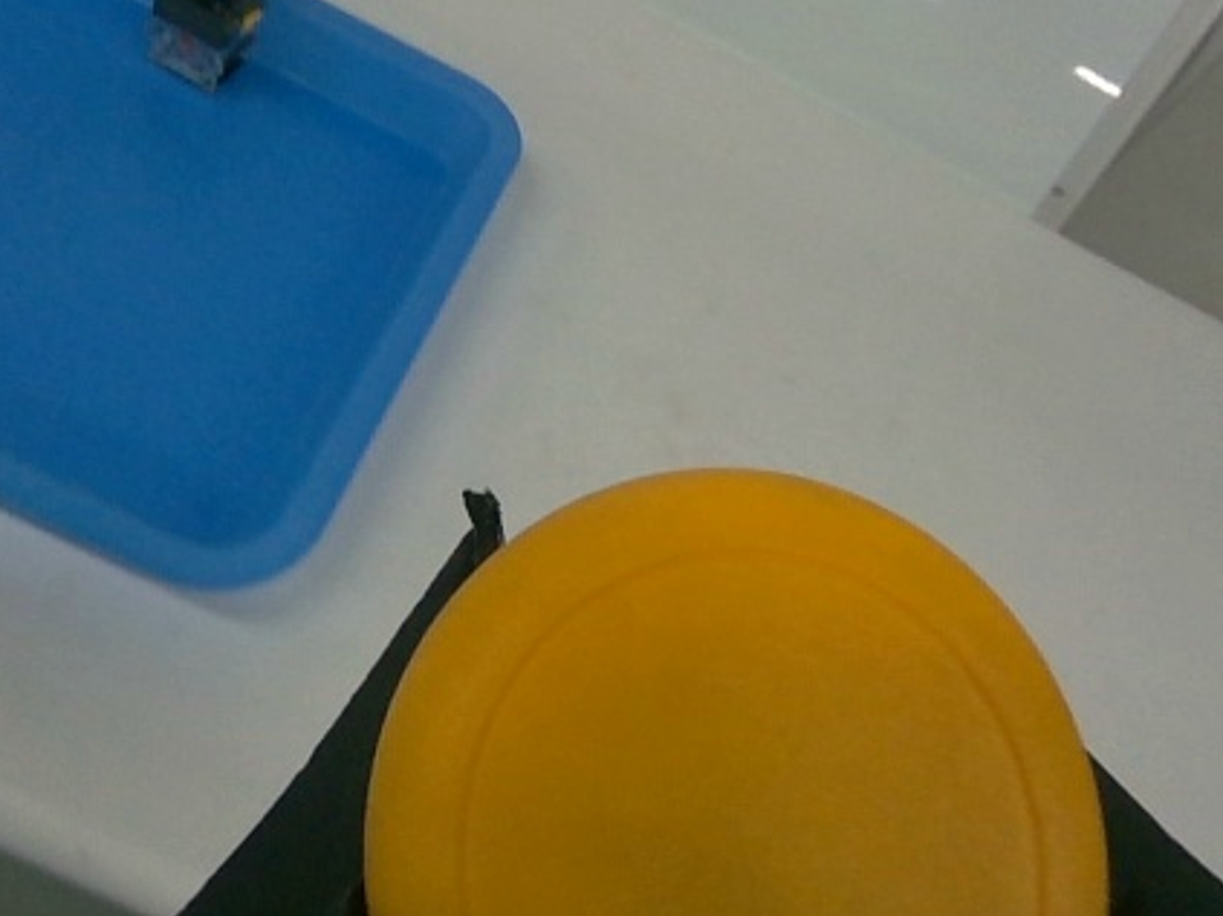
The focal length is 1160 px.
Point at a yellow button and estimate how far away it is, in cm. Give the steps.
Pixel: (741, 744)
Edges: (385, 720), (1074, 720)
Size in pixels = 1074 − 385 = 689 px
Actual size ≈ 3.9 cm
Depth = focal length × actual size / size in pixels = 1160 × 3.9 / 689 = 6.6 cm
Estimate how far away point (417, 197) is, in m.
0.490
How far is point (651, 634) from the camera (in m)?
0.065
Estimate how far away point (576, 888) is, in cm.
6.0
